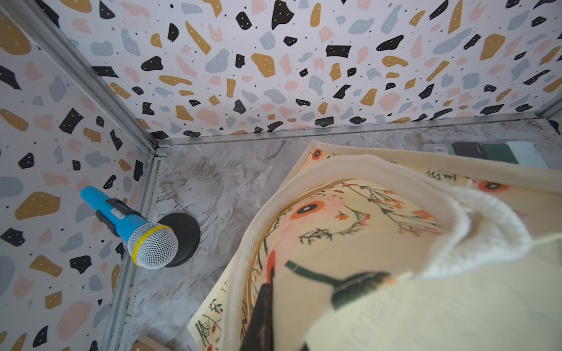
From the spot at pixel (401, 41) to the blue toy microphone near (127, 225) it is fifty-eight centimetres.
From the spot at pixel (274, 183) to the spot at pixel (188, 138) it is twenty-nine centimetres.
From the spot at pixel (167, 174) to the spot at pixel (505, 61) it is eighty-six centimetres.
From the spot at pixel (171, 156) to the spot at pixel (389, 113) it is sixty-four centimetres.
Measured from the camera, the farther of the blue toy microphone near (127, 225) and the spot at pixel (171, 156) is the spot at pixel (171, 156).
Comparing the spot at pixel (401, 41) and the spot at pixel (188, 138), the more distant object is the spot at pixel (188, 138).
